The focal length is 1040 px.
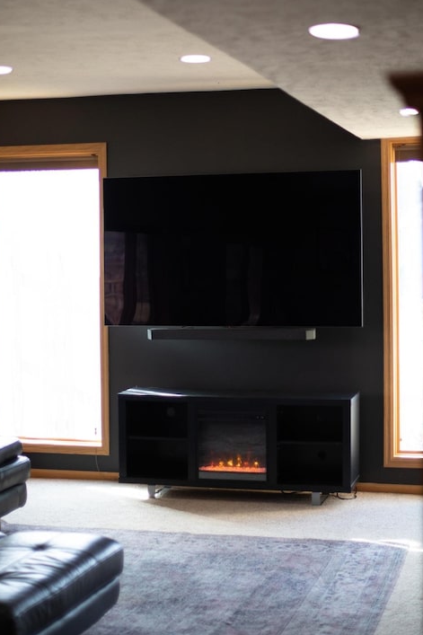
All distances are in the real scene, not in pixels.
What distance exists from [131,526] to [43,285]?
2133mm

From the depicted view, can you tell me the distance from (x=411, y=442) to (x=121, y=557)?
3148mm

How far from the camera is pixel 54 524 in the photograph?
6061 millimetres

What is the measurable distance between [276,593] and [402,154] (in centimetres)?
322

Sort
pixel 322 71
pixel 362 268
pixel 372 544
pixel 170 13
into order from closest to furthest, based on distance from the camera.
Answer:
pixel 170 13 < pixel 322 71 < pixel 372 544 < pixel 362 268

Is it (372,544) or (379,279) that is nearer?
(372,544)

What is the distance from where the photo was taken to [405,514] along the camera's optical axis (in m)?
6.24

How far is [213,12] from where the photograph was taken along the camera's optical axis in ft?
11.5

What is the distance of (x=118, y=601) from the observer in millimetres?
4594

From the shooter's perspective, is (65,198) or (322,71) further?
(65,198)

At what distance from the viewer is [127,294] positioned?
6.94 metres

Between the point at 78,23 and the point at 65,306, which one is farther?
the point at 65,306

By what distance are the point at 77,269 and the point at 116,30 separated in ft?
8.66

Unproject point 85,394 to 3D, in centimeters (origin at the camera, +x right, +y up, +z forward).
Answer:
(-89, -54, 736)

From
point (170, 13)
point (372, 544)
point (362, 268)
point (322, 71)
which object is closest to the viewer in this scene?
point (170, 13)

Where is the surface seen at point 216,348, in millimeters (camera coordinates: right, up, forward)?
(36, -205, 7031)

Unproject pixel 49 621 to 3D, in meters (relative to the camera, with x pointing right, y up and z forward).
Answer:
(-0.54, -1.02, 3.54)

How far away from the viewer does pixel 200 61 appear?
5.87m

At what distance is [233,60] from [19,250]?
237 cm

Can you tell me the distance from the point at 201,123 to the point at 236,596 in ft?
11.3

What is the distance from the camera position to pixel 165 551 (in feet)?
17.9

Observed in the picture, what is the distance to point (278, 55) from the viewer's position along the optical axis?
13.5 feet

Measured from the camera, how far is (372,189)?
6.78 m
